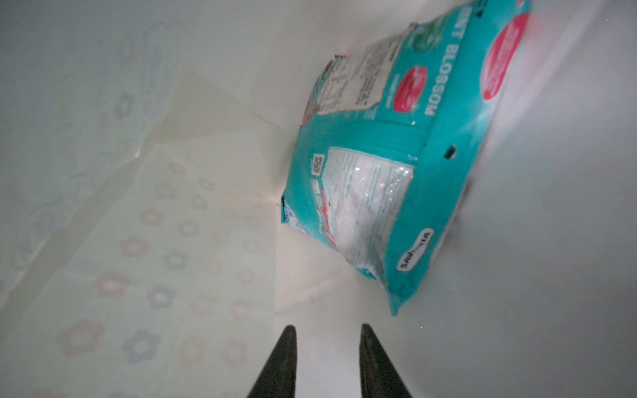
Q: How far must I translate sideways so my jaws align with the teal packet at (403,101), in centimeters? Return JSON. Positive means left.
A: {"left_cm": -3.4}
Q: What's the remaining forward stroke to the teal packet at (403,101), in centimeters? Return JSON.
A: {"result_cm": 3.7}
